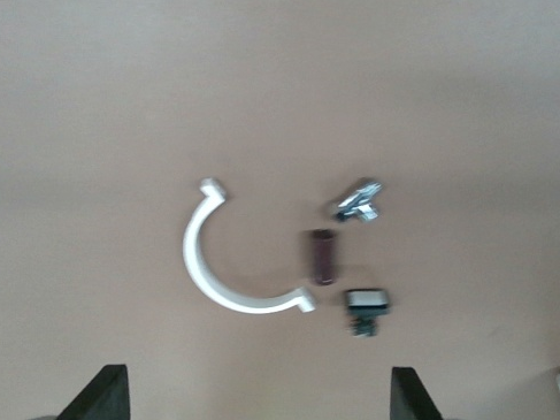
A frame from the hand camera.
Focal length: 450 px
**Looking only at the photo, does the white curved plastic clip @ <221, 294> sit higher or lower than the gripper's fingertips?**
Higher

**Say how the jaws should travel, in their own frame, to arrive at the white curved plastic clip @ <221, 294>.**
Left by 7.2 centimetres; down by 5.7 centimetres; forward by 37.9 centimetres

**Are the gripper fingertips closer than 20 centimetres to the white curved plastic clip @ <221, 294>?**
No

